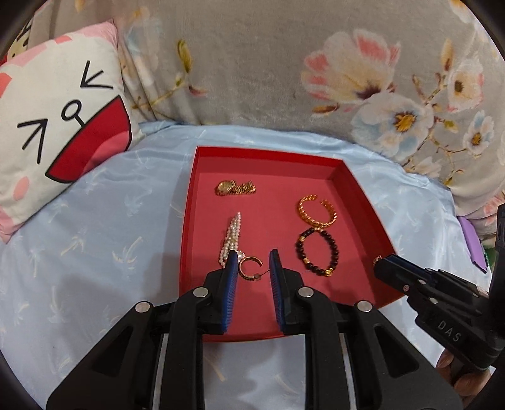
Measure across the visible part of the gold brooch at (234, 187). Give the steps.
Actual span ≈ 5.8 cm
Opposite edges: (215, 187), (255, 187)
Span in pixels = 255 − 215 = 40 px
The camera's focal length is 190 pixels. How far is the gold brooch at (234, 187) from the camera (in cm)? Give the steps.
Distance = focal length × actual span / span in pixels = 190 × 5.8 / 40 = 27.6 cm
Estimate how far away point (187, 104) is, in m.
0.349
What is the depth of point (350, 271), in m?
0.219
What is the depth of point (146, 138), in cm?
32.1
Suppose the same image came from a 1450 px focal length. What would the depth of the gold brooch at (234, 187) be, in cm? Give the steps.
Distance = focal length × actual span / span in pixels = 1450 × 5.8 / 40 = 210.2 cm
